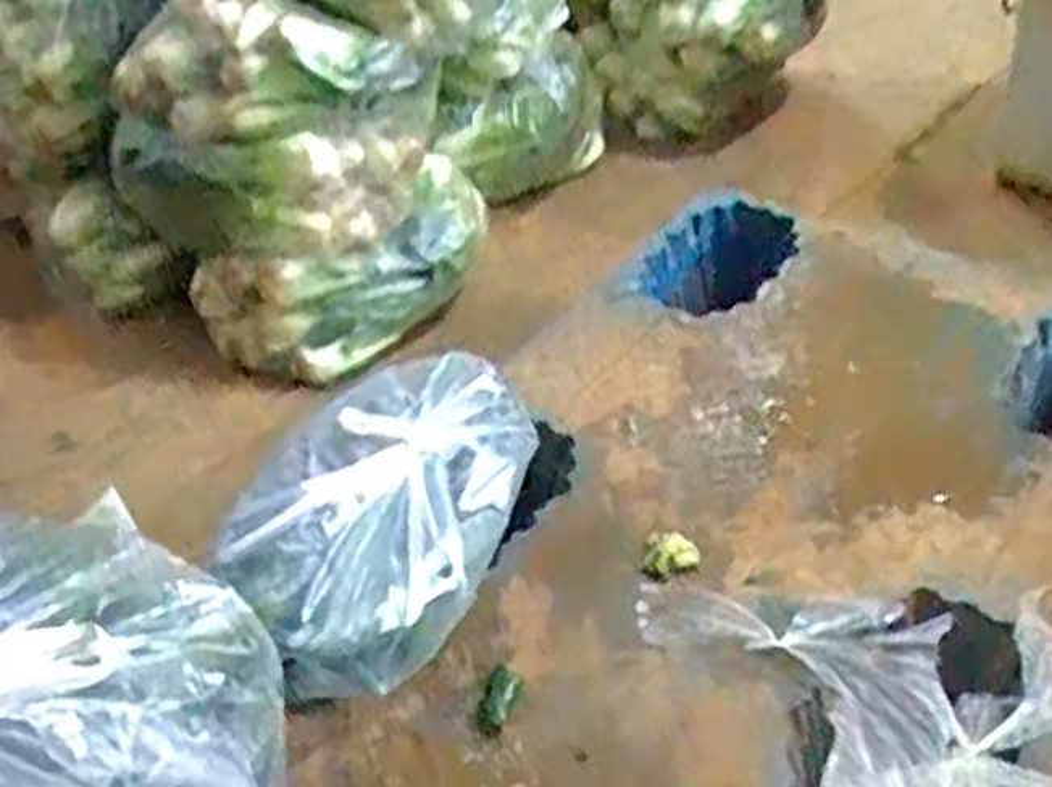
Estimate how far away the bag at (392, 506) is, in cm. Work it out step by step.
Endpoints: (260, 618), (531, 416)
True size ~ 26.6 cm
Size in the image = sqrt((531 - 260)**2 + (618 - 416)**2) = 338 px
Focal length ~ 1130 px
Depth = focal length * true size / size in the image = 1130 * 26.6 / 338 = 88.9 cm
